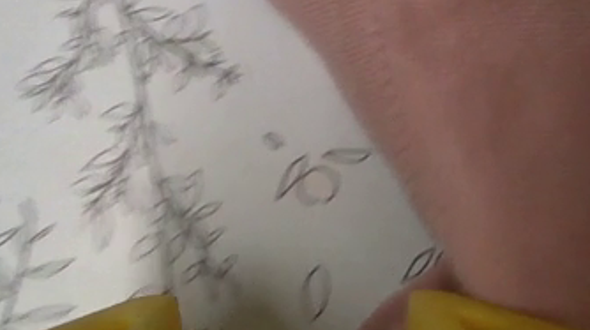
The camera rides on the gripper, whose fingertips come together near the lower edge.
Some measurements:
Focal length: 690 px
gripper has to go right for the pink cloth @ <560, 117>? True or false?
true
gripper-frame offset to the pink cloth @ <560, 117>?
right by 34 mm, then up by 29 mm, then forward by 6 mm
